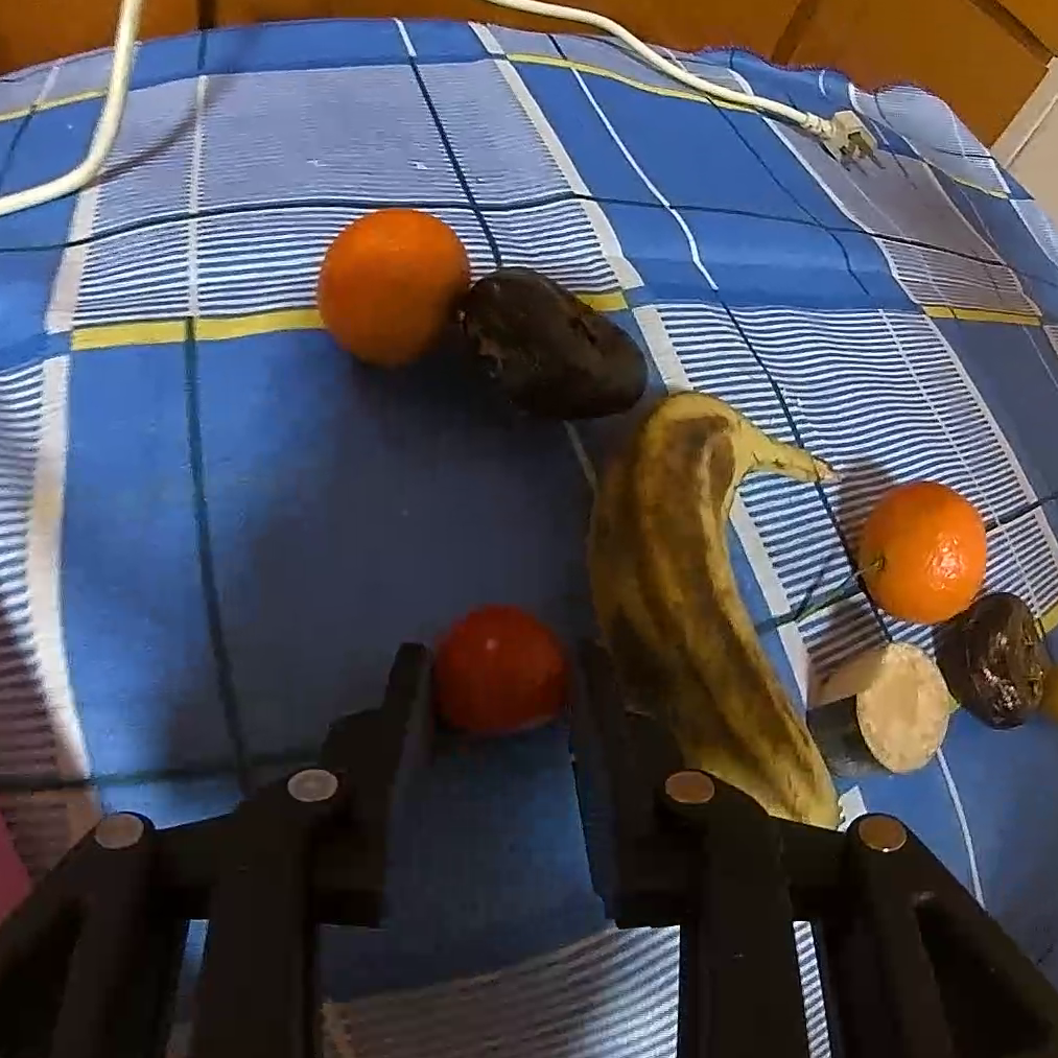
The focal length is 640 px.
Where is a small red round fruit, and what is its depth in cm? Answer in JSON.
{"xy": [498, 678], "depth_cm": 11.0}
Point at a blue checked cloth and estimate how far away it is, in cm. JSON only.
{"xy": [190, 526], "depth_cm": 12.9}
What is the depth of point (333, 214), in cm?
18.4
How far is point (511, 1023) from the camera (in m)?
0.10
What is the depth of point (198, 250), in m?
0.17
